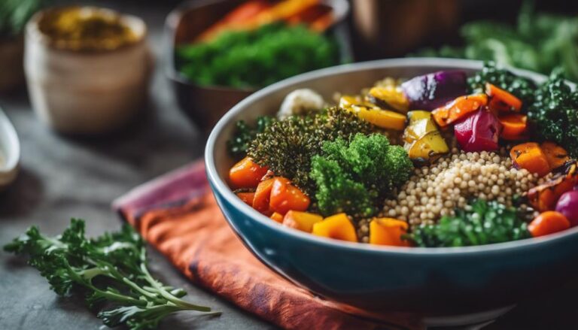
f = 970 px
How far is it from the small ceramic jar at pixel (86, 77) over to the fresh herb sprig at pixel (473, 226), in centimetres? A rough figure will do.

32 centimetres

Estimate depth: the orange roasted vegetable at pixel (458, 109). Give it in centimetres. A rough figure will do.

48 centimetres

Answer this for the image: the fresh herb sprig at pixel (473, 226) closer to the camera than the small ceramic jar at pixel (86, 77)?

yes

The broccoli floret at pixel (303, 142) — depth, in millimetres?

481 millimetres

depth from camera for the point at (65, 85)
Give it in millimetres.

648 millimetres

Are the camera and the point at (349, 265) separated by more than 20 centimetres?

yes

